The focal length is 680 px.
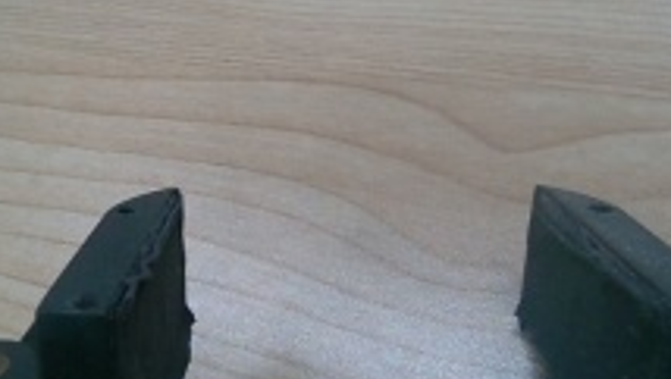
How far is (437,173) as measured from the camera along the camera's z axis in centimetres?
13.0

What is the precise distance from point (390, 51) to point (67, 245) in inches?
3.22

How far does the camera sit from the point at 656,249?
77 mm

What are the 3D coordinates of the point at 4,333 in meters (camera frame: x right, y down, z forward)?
(-0.066, 0.029, 0.131)

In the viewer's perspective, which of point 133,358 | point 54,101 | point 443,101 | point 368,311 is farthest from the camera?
point 54,101

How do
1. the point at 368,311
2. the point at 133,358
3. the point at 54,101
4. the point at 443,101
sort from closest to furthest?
1. the point at 133,358
2. the point at 368,311
3. the point at 443,101
4. the point at 54,101

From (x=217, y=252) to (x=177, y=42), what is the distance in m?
0.065

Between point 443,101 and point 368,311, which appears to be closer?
point 368,311

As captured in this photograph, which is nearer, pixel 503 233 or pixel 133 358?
pixel 133 358

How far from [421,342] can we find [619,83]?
0.207 ft

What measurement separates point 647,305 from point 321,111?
3.50 inches

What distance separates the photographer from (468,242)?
121 mm

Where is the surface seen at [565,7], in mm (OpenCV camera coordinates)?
(48, -38, 146)

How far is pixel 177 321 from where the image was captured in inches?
3.49

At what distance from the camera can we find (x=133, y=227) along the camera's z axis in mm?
85

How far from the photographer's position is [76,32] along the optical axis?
18.6cm

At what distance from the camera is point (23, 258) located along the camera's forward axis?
14.4cm

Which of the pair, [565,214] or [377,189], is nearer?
[565,214]

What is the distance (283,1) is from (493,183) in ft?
0.249

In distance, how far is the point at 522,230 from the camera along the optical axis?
0.393ft

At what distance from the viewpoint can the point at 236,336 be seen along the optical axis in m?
0.121

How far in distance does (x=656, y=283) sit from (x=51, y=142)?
0.139 meters

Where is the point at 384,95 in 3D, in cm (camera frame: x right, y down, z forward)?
(1.0, -2.0, 14.5)
